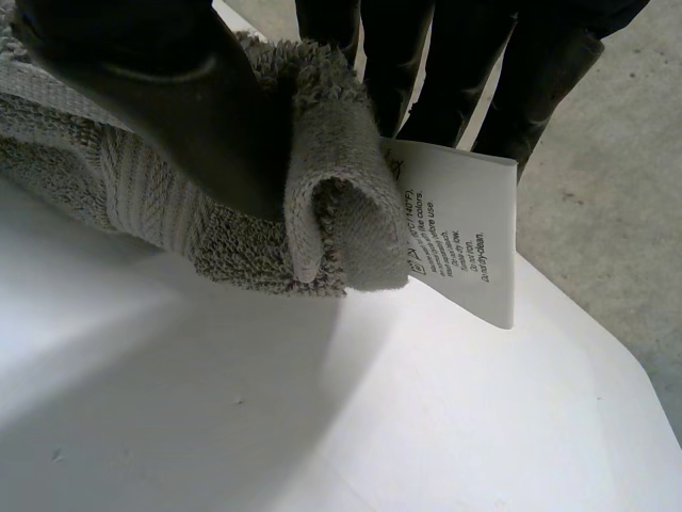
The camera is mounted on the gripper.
Compute the depth of the spot at pixel [675, 353] in camera coordinates.
590 millimetres

If I'm looking through this camera, how far away is the spot at pixel [377, 432]?
195 millimetres

Next: the spot at pixel [519, 338] or the spot at pixel [674, 326], which is closer to the camera?
the spot at pixel [519, 338]

How far from the camera would you say the spot at pixel [637, 310] is?
594 millimetres

Along the viewing direction, how far away is the spot at pixel [107, 411]?
134 millimetres

Depth to the spot at pixel [583, 313], please.
603 millimetres

Roughly how far is the spot at pixel [674, 326] from the spot at pixel [107, 411] in the actual scene?
707 millimetres

